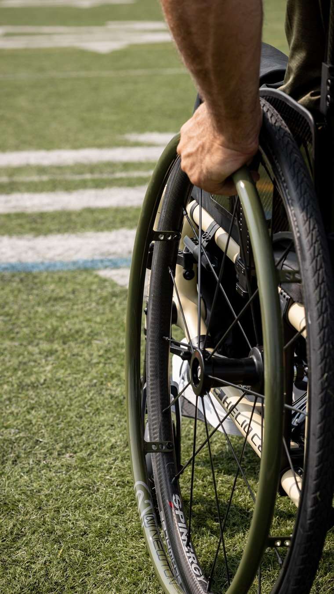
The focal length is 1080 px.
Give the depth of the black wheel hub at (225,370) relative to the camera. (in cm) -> approximately 125.1 cm
